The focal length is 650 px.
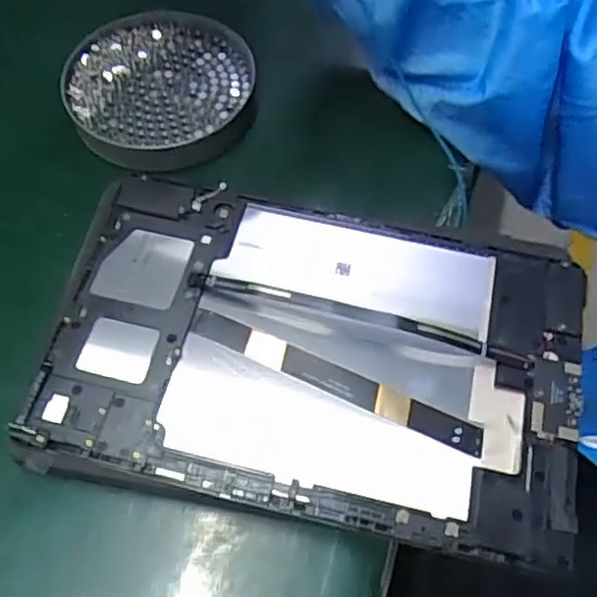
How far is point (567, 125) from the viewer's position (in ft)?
1.18

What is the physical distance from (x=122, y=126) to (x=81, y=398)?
0.18 metres

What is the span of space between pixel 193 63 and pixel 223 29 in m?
0.03

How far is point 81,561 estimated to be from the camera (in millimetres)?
281

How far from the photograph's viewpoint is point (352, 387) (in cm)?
29.5

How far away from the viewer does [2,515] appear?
28.8 cm

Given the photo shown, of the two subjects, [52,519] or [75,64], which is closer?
[52,519]

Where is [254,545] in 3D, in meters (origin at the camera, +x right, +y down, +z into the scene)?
(-0.019, 0.110, 0.288)

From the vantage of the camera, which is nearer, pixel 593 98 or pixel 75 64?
pixel 593 98

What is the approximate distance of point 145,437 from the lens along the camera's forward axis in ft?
0.93

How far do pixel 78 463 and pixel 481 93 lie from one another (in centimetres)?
27.1

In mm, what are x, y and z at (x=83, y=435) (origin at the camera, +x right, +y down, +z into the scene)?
(-93, 59, 282)

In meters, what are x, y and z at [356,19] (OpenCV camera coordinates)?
(0.031, -0.150, 0.347)

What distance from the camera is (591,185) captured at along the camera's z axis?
36.7 centimetres

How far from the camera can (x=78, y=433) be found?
282 mm

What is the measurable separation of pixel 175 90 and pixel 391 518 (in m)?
0.28

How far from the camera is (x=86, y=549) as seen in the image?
0.928ft

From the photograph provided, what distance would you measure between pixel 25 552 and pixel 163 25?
1.051 feet

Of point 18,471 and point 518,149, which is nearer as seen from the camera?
point 18,471

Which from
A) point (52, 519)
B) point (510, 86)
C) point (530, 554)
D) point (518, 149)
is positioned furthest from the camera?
point (518, 149)

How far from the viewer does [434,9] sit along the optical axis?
34.0 cm

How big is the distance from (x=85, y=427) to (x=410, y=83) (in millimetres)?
259

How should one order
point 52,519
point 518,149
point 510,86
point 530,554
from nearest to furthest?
1. point 530,554
2. point 52,519
3. point 510,86
4. point 518,149
